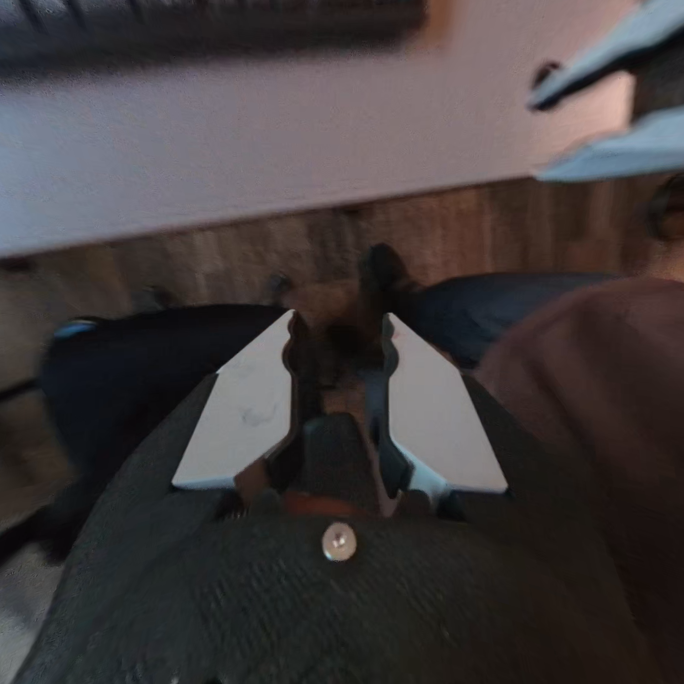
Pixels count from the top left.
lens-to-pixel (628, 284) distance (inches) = 10.0
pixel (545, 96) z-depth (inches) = 5.8
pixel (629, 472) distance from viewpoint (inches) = 6.6
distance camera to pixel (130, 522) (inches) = 2.2
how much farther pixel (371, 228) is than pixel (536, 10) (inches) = 29.8
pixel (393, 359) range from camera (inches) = 4.0
